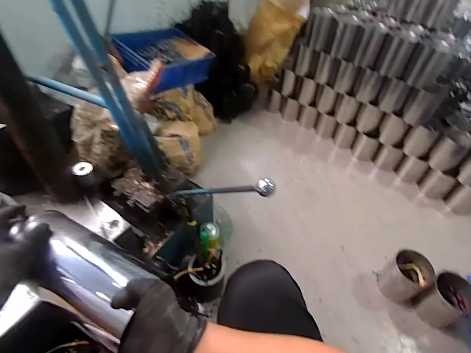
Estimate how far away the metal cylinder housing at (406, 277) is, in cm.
92.2
